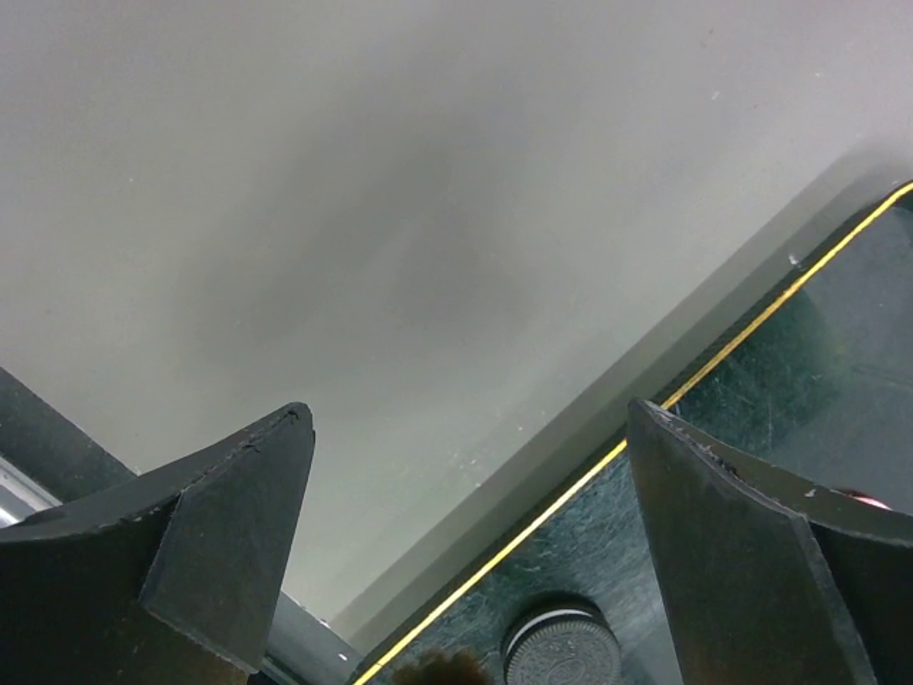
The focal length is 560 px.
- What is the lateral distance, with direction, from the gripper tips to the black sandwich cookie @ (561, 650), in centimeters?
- 3.6 cm right
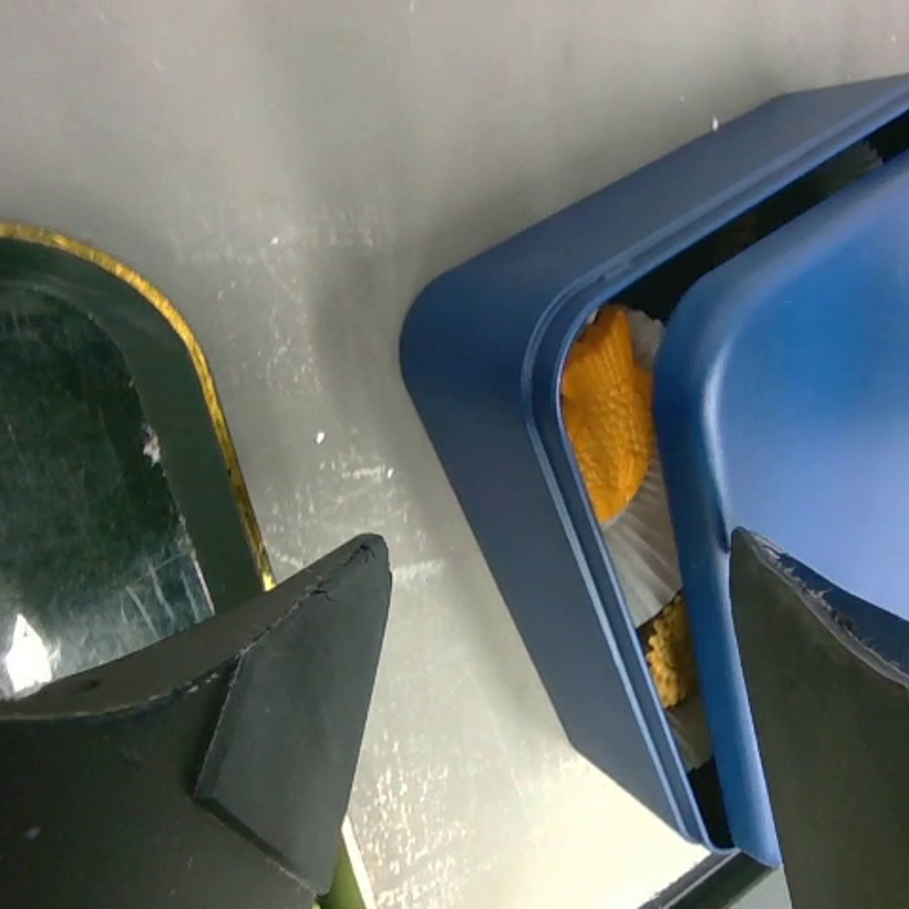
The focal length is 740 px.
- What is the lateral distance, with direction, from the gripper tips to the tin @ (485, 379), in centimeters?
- 1.5 cm left
